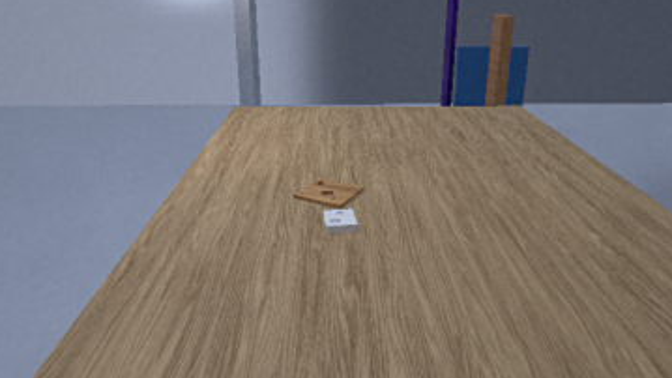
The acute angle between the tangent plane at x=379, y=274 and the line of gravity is 90°.
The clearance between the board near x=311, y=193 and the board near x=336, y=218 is 3.7 cm.
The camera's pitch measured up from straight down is 67°.
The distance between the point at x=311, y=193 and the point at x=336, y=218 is 15.4 cm.
